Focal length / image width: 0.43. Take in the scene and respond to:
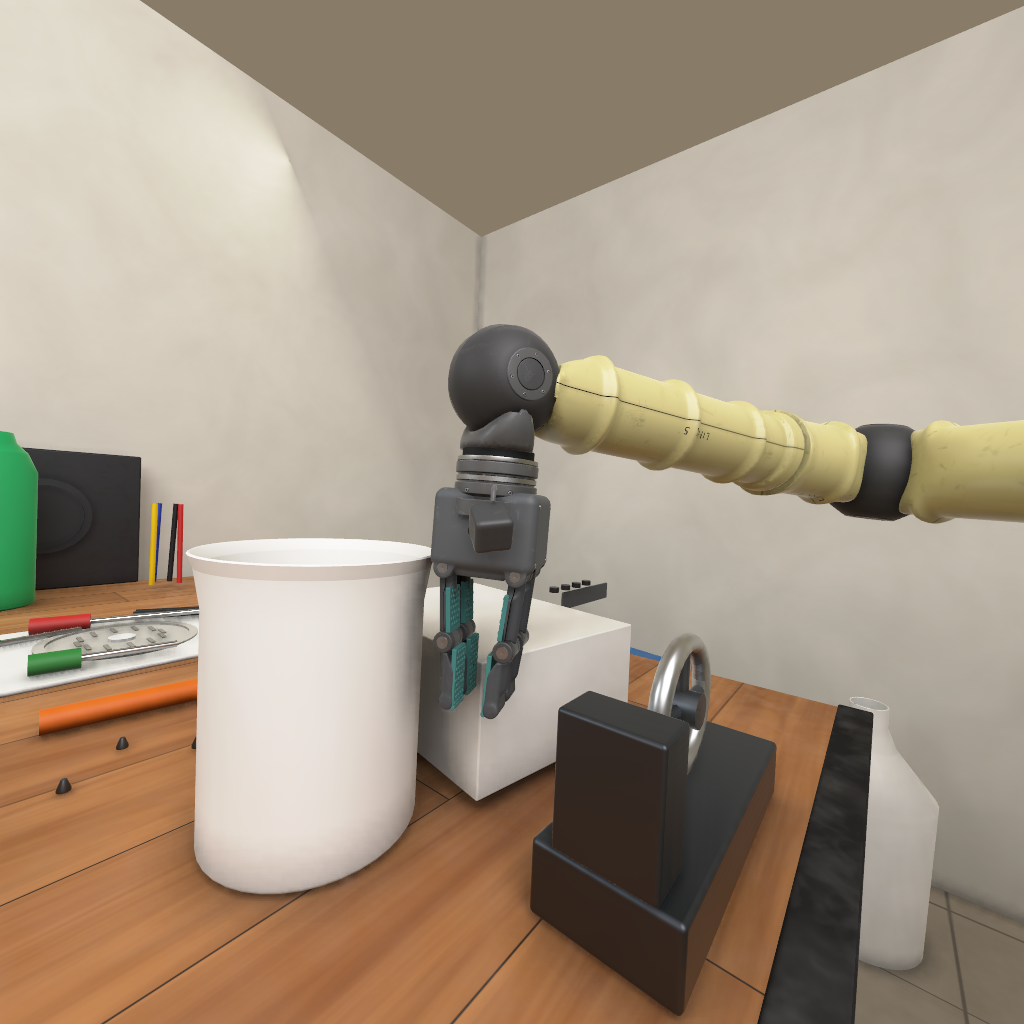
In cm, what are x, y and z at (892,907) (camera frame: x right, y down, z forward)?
(85.2, 88.6, 105.0)

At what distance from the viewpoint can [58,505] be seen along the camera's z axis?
1142 mm

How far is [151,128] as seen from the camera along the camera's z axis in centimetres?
132.9

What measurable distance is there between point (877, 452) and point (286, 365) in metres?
1.715

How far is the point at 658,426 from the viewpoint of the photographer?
0.393 metres

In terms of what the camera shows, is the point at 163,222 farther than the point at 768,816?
Yes

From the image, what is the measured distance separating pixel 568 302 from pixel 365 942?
2.160m

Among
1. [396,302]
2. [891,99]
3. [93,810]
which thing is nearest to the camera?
[93,810]

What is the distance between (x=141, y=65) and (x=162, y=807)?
1.897 meters

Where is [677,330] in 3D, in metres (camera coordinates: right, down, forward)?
(0.621, -0.681, 1.760)

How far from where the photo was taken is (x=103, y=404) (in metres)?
1.278

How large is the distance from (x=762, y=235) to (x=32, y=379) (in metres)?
2.169

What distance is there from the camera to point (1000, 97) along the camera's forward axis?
4.050 feet

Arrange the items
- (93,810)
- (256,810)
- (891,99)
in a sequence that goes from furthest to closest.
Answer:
(891,99), (93,810), (256,810)

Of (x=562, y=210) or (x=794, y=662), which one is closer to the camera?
(x=794, y=662)

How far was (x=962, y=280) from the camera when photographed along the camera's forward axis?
4.189ft

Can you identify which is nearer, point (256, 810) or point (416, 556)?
point (256, 810)

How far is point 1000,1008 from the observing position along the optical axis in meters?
0.983

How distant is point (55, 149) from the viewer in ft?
3.876

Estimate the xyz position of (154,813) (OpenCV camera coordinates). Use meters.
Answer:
(-0.291, 0.245, 0.381)

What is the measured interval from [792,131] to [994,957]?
7.661 ft

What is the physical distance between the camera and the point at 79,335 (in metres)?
1.233

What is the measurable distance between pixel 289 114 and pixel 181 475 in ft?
4.264
